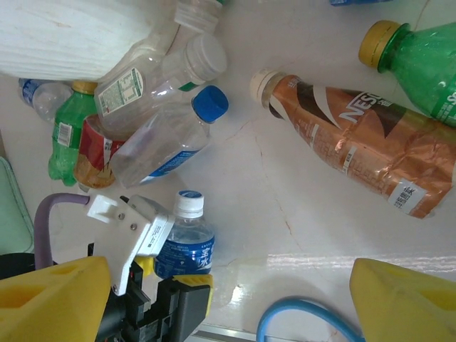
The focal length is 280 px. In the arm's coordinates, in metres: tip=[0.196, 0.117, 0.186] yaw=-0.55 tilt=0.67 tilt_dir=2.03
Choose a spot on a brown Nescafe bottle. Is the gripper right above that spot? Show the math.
Brown Nescafe bottle: at (356, 149)
Spot straight below the gripper: (343, 188)
Gap right in the picture: about 0.017 m
Gap up in the picture: about 0.037 m
Picture right, in the arm's axes = (cos(yaw), sin(yaw)) = (cos(-0.55), sin(-0.55)) = (0.853, -0.523)
Picture up, in the arm's axes = (-sin(yaw), cos(yaw)) = (0.523, 0.853)
Move = gap right * picture right + gap up * picture up = 0.017 * (0.853, -0.523) + 0.037 * (0.523, 0.853) = (0.034, 0.023) m
Target = tip + move = (0.196, 0.117) + (0.034, 0.023) = (0.230, 0.140) m
Length of the move = sqrt(0.034^2 + 0.023^2) = 0.041 m
Lined up (within 0.02 m)? 0.041 >= 0.02, so no
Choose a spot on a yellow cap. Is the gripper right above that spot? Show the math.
Yellow cap: at (379, 45)
Spot straight below the gripper: (343, 188)
Gap right in the picture: about 0.023 m
Gap up in the picture: about 0.103 m
Picture right, in the arm's axes = (cos(yaw), sin(yaw)) = (cos(-0.55), sin(-0.55)) = (0.853, -0.523)
Picture up, in the arm's axes = (-sin(yaw), cos(yaw)) = (0.523, 0.853)
Move = gap right * picture right + gap up * picture up = 0.023 * (0.853, -0.523) + 0.103 * (0.523, 0.853) = (0.073, 0.076) m
Target = tip + move = (0.196, 0.117) + (0.073, 0.076) = (0.269, 0.193) m
Length of the move = sqrt(0.073^2 + 0.076^2) = 0.105 m
Lined up (within 0.02 m)? 0.105 >= 0.02, so no
